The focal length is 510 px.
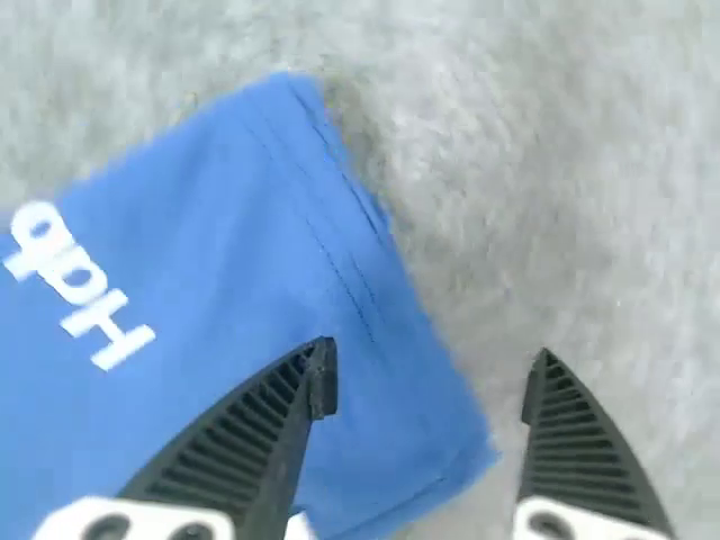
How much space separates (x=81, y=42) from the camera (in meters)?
0.16

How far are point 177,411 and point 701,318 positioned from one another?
0.724ft

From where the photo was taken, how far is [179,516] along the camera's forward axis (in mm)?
73

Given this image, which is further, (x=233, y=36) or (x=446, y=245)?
(x=446, y=245)

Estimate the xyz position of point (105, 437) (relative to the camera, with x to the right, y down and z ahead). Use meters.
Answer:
(-0.082, 0.051, 0.156)

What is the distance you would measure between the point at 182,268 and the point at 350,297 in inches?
2.11

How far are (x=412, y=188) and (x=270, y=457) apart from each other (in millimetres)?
123

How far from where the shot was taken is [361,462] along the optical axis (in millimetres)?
179

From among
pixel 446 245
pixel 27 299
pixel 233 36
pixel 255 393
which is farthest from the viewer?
pixel 446 245

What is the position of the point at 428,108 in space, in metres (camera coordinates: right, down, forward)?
(0.021, -0.061, 0.190)

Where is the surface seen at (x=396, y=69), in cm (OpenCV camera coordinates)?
(0.9, -7.4, 18.6)

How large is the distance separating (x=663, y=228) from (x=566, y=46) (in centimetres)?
8.8

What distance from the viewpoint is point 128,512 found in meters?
0.07

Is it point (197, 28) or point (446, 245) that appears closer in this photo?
point (197, 28)

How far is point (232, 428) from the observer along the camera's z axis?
97 millimetres

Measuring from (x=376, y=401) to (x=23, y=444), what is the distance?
11.1 centimetres

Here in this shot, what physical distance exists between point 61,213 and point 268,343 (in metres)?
0.07

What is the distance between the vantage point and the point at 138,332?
0.515ft

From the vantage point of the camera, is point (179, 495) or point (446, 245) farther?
point (446, 245)

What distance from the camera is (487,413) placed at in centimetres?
20.6

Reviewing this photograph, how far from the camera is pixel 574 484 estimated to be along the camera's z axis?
0.09 metres

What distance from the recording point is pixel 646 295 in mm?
220

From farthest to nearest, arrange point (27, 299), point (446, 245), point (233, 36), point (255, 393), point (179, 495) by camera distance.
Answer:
point (446, 245) > point (233, 36) > point (27, 299) > point (255, 393) > point (179, 495)
